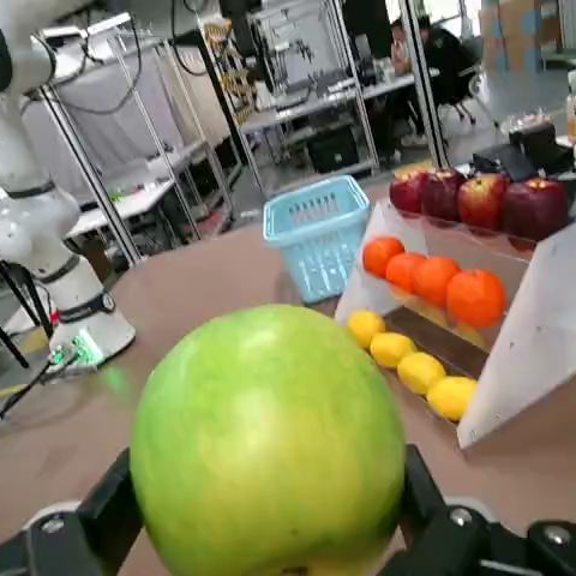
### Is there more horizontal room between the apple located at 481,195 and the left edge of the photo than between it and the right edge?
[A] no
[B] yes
[B] yes

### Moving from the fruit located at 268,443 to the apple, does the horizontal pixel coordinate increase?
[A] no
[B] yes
[B] yes

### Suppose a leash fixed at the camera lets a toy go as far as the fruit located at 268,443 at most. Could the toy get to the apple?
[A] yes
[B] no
[B] no

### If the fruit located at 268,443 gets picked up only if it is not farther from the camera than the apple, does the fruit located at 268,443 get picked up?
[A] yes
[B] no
[A] yes

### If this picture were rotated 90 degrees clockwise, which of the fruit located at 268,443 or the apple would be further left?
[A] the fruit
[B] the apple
[A] the fruit

